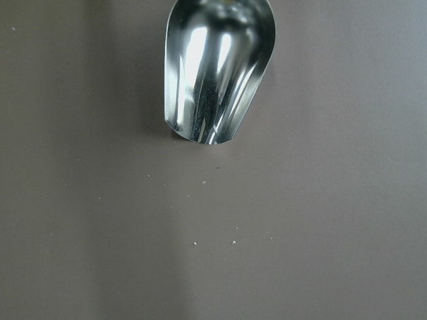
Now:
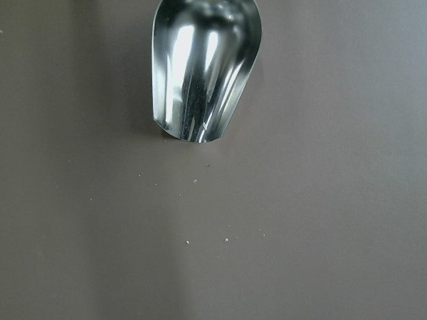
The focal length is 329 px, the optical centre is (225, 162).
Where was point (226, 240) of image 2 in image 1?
[234, 242]
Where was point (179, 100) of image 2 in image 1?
[191, 101]
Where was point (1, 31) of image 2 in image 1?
[13, 28]
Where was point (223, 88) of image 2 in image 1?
[235, 90]
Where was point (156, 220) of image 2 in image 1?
[164, 221]
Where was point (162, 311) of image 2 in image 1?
[168, 312]
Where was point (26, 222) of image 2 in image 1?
[34, 220]
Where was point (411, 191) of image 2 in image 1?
[420, 197]
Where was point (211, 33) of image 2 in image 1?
[224, 35]
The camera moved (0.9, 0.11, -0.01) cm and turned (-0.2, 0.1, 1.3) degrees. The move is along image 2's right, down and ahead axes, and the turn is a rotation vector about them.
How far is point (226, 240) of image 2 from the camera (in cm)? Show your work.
Same point in image 1: (234, 242)
Lens distortion: small
With the camera's turn undone = (234, 242) rotated by (0.2, -0.1, -1.3) degrees = (235, 241)
Shift in x = 235 - 226 = 9 px, too small to triangulate
Depth by eye ≈ 33.7 cm
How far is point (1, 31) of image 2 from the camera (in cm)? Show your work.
Same point in image 1: (13, 28)
Lens distortion: small
With the camera's turn undone = (13, 28) rotated by (0.2, -0.1, -1.3) degrees = (9, 31)
Shift in x = 9 - 1 = 8 px, too small to triangulate
Depth by eye ≈ 32.9 cm
